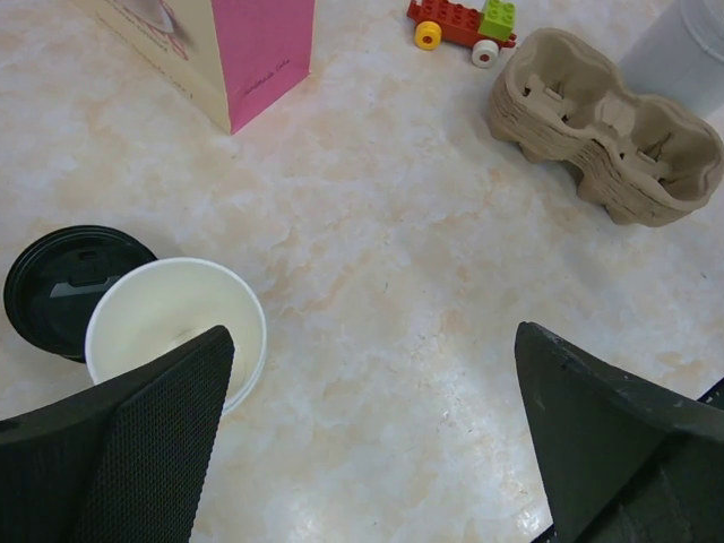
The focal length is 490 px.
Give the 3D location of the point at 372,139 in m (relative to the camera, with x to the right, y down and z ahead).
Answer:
(0.010, -0.127, 0.471)

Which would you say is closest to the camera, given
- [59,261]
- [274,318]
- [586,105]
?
[59,261]

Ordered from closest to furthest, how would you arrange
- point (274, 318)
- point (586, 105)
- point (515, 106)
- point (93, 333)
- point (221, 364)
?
point (221, 364), point (93, 333), point (274, 318), point (515, 106), point (586, 105)

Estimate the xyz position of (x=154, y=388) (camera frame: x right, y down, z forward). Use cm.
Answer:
(-4.1, 2.3, 9.7)

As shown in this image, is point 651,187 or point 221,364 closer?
point 221,364

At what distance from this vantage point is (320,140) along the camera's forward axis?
1.511 feet

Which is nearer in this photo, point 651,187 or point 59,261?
point 59,261

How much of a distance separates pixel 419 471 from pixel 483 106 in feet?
1.196

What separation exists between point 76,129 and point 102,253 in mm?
145

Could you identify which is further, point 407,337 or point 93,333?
point 407,337

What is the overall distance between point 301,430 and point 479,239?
0.232m

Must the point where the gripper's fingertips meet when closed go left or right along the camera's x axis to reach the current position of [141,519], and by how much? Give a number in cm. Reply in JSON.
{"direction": "left", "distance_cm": 4.5}

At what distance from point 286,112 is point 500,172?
21.7 cm

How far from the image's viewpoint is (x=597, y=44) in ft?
1.900

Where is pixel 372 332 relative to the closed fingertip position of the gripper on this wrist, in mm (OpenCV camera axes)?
(5, 31, 257)

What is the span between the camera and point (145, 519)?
0.094 metres

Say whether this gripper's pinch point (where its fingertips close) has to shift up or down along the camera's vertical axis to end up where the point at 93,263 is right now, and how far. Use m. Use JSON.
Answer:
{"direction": "up", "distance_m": 0.025}

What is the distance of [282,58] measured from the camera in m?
0.422

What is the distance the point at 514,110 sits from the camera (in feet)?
1.399

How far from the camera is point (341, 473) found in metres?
0.364

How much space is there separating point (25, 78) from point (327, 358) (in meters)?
0.357

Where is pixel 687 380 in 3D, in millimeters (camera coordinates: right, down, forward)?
(303, 102, 445)

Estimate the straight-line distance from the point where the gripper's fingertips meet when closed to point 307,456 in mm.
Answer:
250

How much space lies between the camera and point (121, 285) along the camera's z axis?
0.842 ft

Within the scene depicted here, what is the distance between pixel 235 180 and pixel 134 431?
365 mm

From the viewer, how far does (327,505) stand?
35.6 cm

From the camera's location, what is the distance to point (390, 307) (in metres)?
0.416
